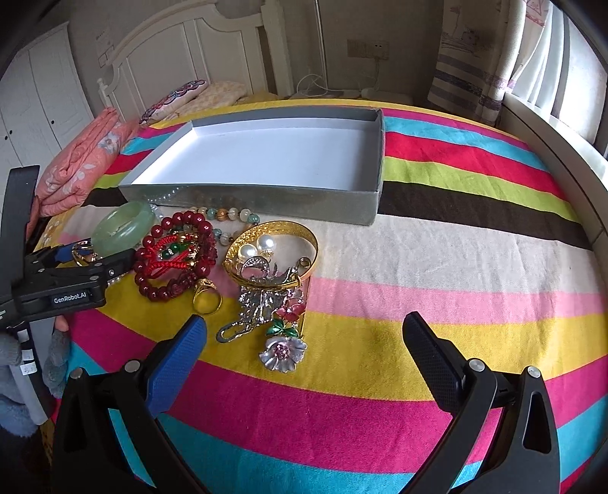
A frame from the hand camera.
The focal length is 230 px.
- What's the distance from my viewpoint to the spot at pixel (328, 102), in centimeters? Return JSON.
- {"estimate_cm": 34.3}
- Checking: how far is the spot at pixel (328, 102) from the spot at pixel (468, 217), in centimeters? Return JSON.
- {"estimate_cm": 30.7}
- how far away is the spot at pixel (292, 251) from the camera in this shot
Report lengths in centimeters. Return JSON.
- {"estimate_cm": 16.1}
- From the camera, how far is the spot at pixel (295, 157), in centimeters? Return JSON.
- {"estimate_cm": 23.0}
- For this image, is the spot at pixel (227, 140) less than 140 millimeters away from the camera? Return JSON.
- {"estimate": false}
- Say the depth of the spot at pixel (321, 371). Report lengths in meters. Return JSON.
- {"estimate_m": 0.111}
